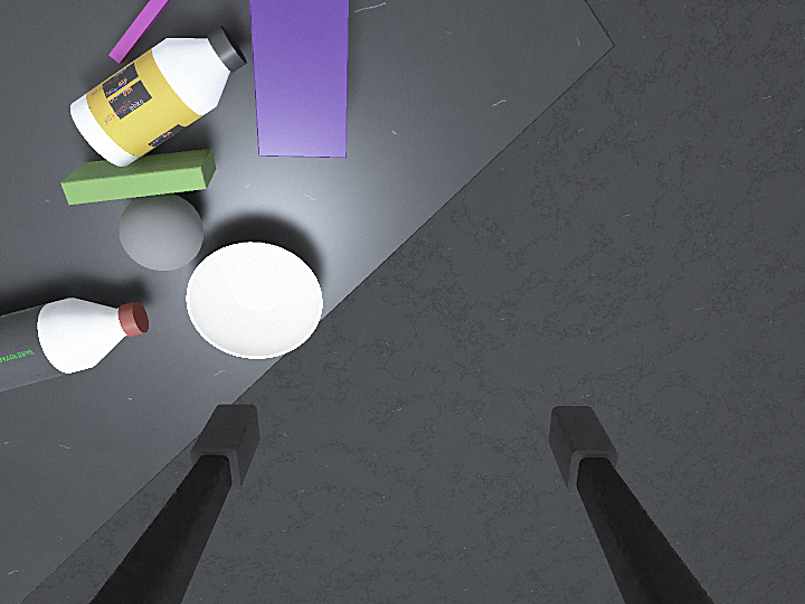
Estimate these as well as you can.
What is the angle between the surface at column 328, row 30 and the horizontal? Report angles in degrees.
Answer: 0
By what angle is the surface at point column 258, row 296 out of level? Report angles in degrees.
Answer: 0
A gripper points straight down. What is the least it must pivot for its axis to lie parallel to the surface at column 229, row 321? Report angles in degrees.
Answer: 48
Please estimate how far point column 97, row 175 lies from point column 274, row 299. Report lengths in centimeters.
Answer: 19.0
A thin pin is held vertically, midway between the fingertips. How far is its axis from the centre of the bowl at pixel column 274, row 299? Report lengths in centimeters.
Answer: 18.2
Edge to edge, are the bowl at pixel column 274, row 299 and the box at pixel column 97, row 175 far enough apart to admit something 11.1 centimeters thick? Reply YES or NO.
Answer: NO
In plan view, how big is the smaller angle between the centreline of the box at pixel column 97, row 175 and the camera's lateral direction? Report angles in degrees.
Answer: 4
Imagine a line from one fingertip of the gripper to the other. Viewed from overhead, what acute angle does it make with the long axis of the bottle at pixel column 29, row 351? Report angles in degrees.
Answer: 12
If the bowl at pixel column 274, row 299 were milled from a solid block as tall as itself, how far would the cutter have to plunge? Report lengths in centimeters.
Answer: 3.4
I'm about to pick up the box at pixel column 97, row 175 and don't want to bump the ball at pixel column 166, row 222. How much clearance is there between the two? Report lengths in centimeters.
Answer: 0.6
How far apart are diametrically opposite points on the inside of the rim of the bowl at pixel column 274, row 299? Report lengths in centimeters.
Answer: 11.7
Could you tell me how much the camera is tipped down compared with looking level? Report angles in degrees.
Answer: 60
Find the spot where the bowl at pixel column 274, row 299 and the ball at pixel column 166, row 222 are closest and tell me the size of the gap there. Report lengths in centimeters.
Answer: 0.7
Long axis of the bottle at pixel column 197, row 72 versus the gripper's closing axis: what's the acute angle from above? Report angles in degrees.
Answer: 30
